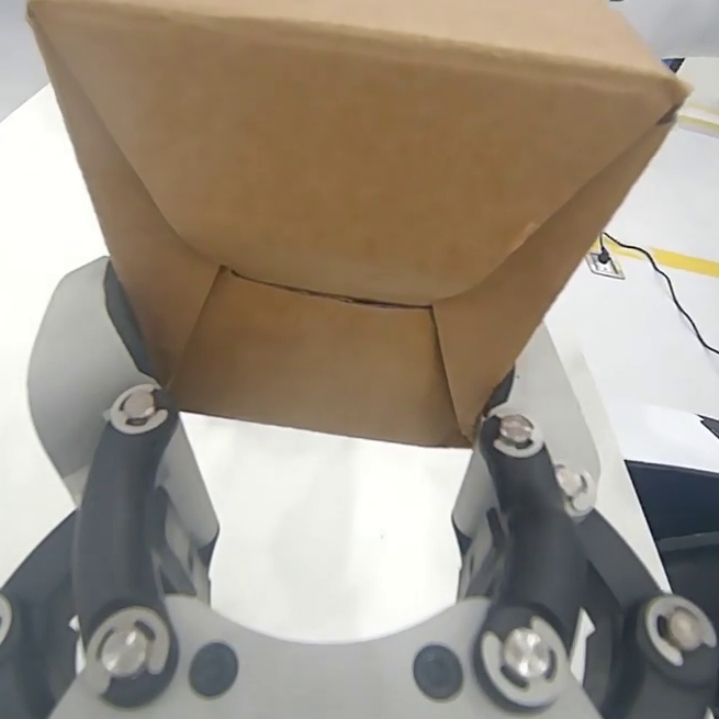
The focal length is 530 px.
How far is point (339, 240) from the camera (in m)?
0.080
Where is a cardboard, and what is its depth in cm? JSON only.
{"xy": [355, 152], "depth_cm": 6.9}
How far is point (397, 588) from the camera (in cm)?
29.3
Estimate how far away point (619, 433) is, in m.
0.737
